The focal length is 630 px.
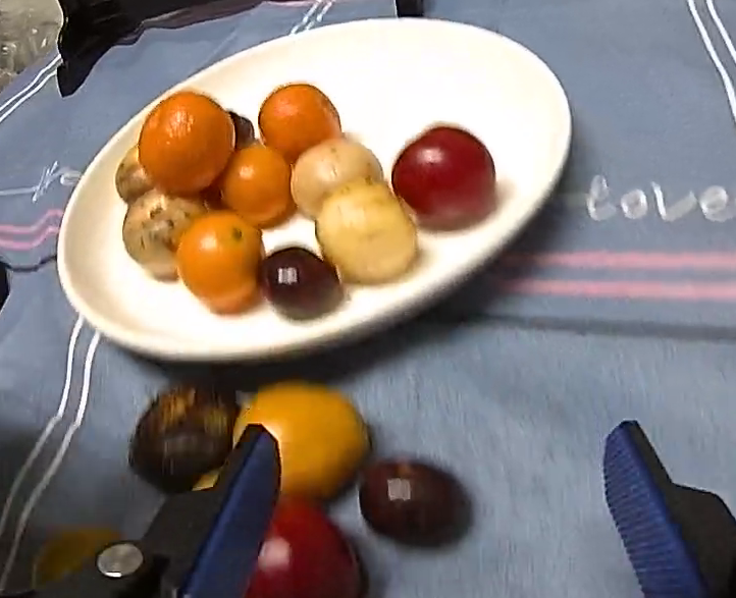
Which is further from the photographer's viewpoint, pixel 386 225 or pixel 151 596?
pixel 386 225

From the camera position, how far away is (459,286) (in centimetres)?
24.3

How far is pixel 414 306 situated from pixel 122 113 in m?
0.327

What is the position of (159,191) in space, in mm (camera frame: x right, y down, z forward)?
(-99, -49, 281)

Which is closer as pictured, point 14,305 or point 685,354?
point 685,354

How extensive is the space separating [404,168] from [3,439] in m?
0.217

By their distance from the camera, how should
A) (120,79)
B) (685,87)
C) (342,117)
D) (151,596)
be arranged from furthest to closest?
1. (120,79)
2. (342,117)
3. (685,87)
4. (151,596)

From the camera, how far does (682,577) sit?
7.2 centimetres

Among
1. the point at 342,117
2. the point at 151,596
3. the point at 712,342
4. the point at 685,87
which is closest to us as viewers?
the point at 151,596

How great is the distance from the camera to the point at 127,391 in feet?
0.816

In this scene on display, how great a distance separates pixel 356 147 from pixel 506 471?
0.156 m

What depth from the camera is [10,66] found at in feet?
4.113

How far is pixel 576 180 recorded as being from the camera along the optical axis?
268 millimetres

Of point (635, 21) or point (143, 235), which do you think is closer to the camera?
point (143, 235)

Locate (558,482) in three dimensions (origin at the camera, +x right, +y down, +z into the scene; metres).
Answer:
(0.056, 0.056, 0.178)

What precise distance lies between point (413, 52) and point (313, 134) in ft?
0.310

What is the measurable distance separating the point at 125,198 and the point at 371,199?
151 millimetres

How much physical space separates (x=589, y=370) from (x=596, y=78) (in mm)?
196

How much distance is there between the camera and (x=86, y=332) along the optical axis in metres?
0.270

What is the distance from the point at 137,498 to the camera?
215 millimetres

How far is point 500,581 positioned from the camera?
16.4 centimetres

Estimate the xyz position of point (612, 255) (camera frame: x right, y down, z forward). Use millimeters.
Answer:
(95, -17, 232)

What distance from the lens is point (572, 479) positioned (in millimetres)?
178
